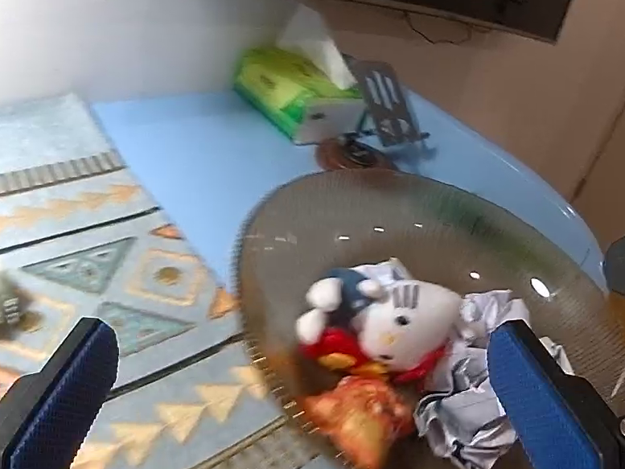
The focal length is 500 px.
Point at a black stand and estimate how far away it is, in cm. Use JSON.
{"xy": [388, 107], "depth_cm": 49.2}
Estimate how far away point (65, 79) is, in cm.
44.8
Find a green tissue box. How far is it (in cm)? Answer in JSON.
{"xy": [295, 88], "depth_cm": 52.4}
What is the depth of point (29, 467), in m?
0.06
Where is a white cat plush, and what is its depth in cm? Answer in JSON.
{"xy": [409, 317], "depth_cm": 26.0}
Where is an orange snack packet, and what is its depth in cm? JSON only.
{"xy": [356, 417], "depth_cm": 22.0}
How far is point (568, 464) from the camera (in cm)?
6.6
